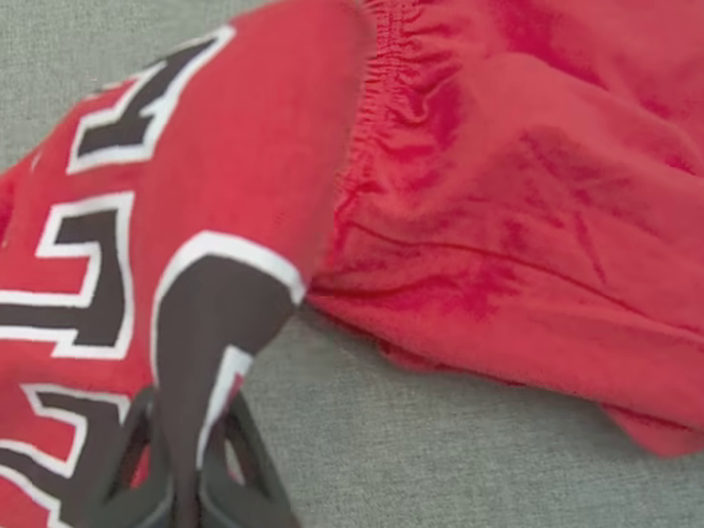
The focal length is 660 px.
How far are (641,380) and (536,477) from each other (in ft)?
0.148

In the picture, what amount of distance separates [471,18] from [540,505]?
0.155m

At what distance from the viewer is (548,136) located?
195 millimetres

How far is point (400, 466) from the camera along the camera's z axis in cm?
21.1

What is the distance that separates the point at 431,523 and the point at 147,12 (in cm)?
22.5

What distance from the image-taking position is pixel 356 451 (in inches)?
8.27

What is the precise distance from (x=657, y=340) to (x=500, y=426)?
51 mm

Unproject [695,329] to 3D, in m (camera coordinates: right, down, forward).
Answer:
(0.087, 0.018, 0.201)

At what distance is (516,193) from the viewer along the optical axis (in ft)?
0.653

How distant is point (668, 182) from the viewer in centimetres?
20.3

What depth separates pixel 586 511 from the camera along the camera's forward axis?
219mm

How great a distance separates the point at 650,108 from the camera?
9.81 inches

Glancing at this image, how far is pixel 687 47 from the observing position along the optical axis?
0.259 meters

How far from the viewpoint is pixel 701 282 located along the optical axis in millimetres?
204

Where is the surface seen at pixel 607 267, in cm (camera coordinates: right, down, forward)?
(6.5, 0.2, 19.9)

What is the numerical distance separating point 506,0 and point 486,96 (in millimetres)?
59

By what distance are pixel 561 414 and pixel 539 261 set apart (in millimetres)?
59

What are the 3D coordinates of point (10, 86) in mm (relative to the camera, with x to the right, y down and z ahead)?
(-134, -73, 249)
